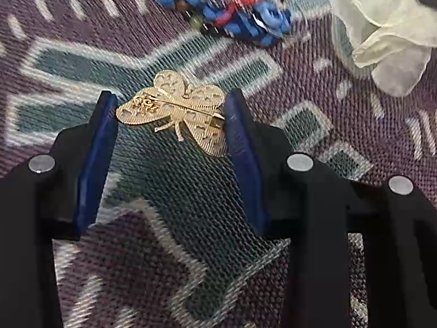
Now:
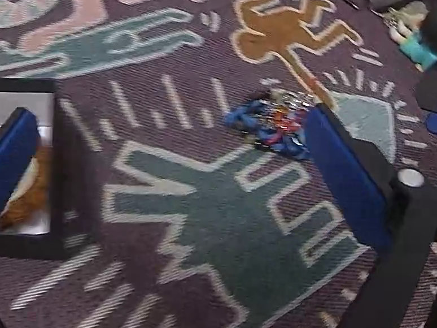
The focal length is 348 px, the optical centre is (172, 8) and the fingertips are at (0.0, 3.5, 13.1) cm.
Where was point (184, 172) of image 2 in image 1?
[108, 71]
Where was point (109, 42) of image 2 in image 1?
out of view
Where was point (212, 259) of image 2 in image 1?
[148, 192]
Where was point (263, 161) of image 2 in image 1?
[215, 51]
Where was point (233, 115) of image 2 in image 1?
out of view
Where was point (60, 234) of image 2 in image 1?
out of view
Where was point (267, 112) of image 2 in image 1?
out of view
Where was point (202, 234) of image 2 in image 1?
[133, 155]
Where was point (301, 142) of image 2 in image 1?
[265, 21]
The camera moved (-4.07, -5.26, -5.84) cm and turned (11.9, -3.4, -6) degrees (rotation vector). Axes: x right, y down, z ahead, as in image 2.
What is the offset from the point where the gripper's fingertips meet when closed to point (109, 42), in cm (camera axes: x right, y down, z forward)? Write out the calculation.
In image 1: out of view, so can't triangulate
Estimated depth: about 35.4 cm
Right of the camera = (x - centre x) * depth / focal length = (109 - 172) * 35.4 / 348 = -6.4 cm
Down from the camera = (y - centre y) * depth / focal length = (42 - 8) * 35.4 / 348 = 3.5 cm
Offset = (right, down, depth) - fingertips = (-6.4, 3.5, 35.4) - (0.0, 3.5, 13.1) = (-6.4, 0.0, 22.3) cm
Between the fingers? no
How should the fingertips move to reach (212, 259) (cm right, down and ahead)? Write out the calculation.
In image 1: (148, 192)
Lens distortion: too large to triangulate
Estimated depth: about 18.8 cm
Right of the camera: about 2.7 cm
Down from the camera: about 16.9 cm
Offset = (right, down, depth) - fingertips = (2.7, 16.9, 18.8) - (0.0, 3.5, 13.1) = (2.7, 13.4, 5.7) cm
Between the fingers? no
